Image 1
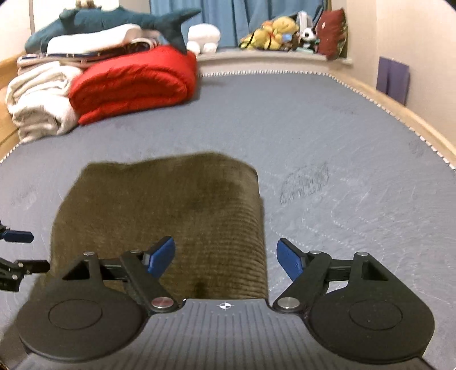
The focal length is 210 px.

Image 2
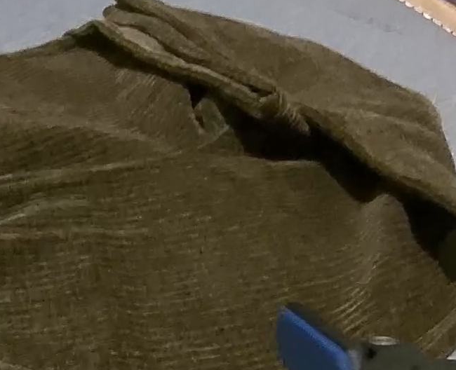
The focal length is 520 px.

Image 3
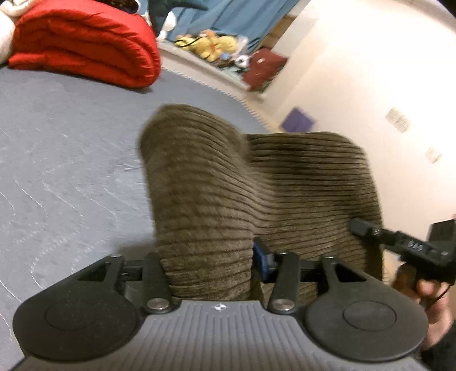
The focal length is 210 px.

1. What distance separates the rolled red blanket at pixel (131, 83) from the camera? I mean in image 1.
0.688 meters
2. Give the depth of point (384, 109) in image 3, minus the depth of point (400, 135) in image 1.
0.515 meters
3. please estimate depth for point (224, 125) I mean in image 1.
0.587 meters
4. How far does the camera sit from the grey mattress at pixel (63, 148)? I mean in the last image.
0.299 meters
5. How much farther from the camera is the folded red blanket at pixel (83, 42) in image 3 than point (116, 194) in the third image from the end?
0.118 meters
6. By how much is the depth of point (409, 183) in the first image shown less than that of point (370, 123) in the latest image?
0.752 meters
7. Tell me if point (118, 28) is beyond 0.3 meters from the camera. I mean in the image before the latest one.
yep
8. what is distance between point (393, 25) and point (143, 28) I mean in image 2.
0.596 meters
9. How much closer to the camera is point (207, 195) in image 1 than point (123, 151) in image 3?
0.122 meters
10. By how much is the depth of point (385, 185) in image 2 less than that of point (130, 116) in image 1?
0.362 meters
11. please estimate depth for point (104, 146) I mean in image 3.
0.367 meters
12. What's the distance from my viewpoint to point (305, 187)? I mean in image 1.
0.366 meters
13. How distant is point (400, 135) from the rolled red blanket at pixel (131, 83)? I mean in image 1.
0.971 meters
